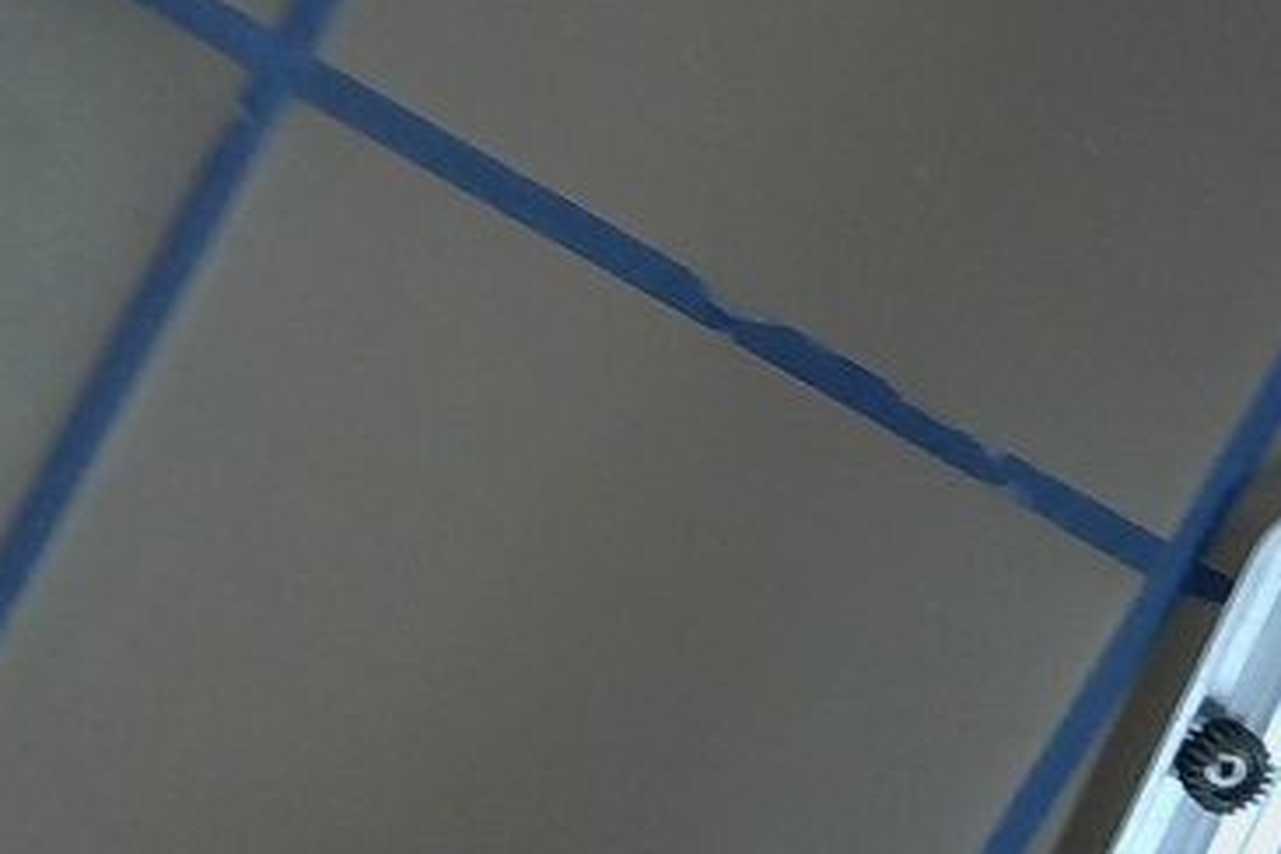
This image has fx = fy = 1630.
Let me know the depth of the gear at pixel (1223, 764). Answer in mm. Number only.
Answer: 399
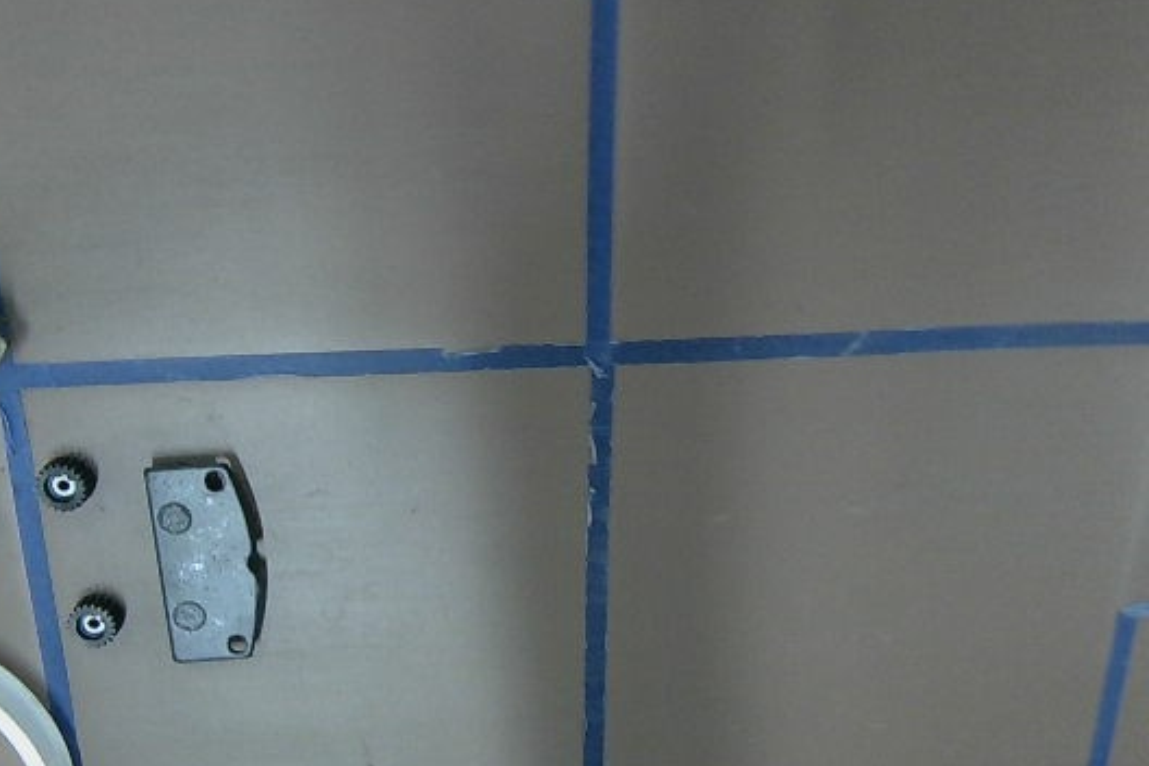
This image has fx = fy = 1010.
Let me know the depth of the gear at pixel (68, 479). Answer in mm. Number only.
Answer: 412
